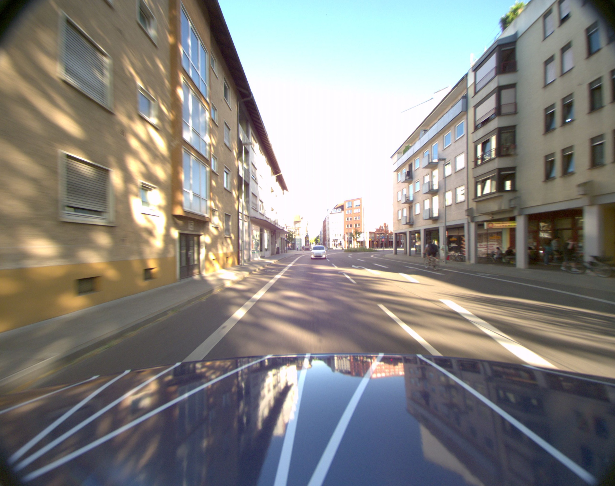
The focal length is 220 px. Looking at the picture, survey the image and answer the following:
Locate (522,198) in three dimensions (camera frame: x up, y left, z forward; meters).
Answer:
(2.85, -13.16, 13.29)

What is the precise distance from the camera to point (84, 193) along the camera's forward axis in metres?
5.09

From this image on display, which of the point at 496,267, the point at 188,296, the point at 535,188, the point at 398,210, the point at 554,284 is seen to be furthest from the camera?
the point at 398,210

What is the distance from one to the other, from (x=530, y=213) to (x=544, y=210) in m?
0.71

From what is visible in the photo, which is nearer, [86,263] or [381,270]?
[86,263]

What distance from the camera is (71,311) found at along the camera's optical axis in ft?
15.5

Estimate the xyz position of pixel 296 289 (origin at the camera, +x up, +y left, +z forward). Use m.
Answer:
(-1.64, 0.47, 8.04)

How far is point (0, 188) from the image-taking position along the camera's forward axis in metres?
3.65

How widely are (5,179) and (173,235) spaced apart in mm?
4561

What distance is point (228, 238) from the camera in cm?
1371

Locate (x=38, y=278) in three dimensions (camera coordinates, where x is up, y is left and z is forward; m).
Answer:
(-0.64, 5.20, 4.15)

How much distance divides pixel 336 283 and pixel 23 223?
8.48 metres

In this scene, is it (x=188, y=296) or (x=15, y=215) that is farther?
(x=188, y=296)

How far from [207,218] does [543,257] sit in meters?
22.5

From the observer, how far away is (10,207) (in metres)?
3.77

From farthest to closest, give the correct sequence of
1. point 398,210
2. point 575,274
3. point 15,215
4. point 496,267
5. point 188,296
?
point 398,210 > point 496,267 > point 575,274 > point 188,296 > point 15,215

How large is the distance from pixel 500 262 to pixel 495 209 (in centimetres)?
595

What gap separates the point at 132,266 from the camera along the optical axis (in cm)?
633

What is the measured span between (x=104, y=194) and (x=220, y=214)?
709cm

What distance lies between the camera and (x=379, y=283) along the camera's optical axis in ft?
29.6

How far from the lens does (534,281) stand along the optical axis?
10039mm

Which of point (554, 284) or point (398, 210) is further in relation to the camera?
point (398, 210)

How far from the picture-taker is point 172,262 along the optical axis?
816cm
